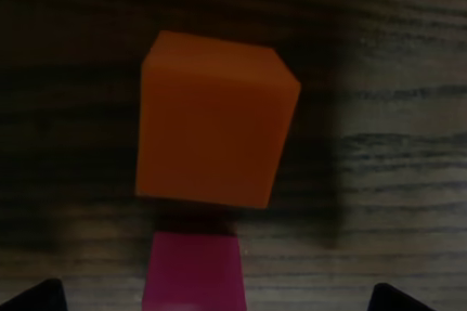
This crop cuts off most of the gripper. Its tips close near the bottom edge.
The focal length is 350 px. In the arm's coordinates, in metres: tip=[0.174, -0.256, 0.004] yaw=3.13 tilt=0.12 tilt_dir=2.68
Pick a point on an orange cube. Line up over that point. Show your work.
Orange cube: at (221, 87)
Going straight down, the gripper lands at: (213, 304)
Error right in the picture: about 0.001 m
Error up in the picture: about 0.063 m
Picture right, in the arm's axes = (cos(yaw), sin(yaw)) = (cos(3.13), sin(3.13)) = (-1.000, 0.012)
Picture up, in the arm's axes = (-sin(yaw), cos(yaw)) = (-0.012, -1.000)
Move = error right * picture right + error up * picture up = 0.001 * (-1.000, 0.012) + 0.063 * (-0.012, -1.000) = (-0.002, -0.063) m
New position = tip + move = (0.174, -0.256) + (-0.002, -0.063) = (0.172, -0.319) m
Length of the move = sqrt((-0.002)^2 + (-0.063)^2) = 0.063 m
Lined up before moving (within 0.02 m)? 0.063 >= 0.02, so no
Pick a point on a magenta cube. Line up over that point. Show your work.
Magenta cube: at (194, 302)
Going straight down, the gripper lands at: (213, 304)
Error right in the picture: about -0.005 m
Error up in the picture: about 0.010 m
Picture right, in the arm's axes = (cos(yaw), sin(yaw)) = (cos(3.13), sin(3.13)) = (-1.000, 0.012)
Picture up, in the arm's axes = (-sin(yaw), cos(yaw)) = (-0.012, -1.000)
Move = error right * picture right + error up * picture up = -0.005 * (-1.000, 0.012) + 0.010 * (-0.012, -1.000) = (0.005, -0.010) m
New position = tip + move = (0.174, -0.256) + (0.005, -0.010) = (0.179, -0.266) m
Length of the move = sqrt(0.005^2 + (-0.010)^2) = 0.011 m
Lined up before moving (within 0.02 m)? 0.011 < 0.02, so yes
